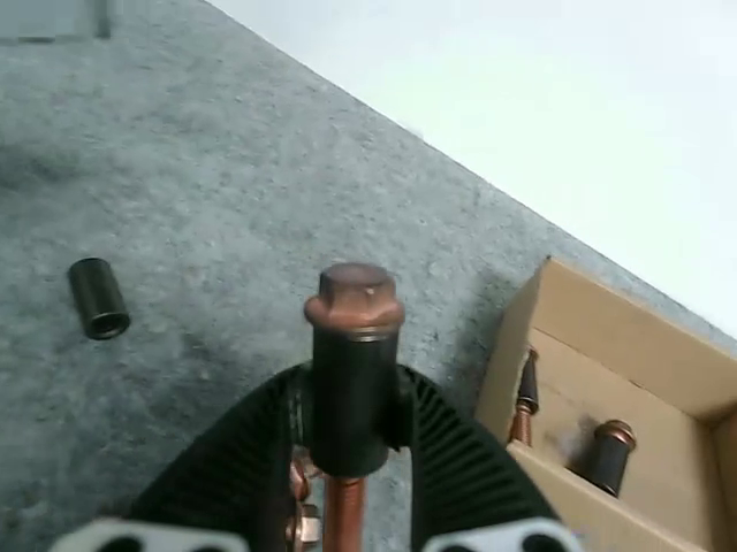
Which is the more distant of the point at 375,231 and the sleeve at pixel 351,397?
point at 375,231
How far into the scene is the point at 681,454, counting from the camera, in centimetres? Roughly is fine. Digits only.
30
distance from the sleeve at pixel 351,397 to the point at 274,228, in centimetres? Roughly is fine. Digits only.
21
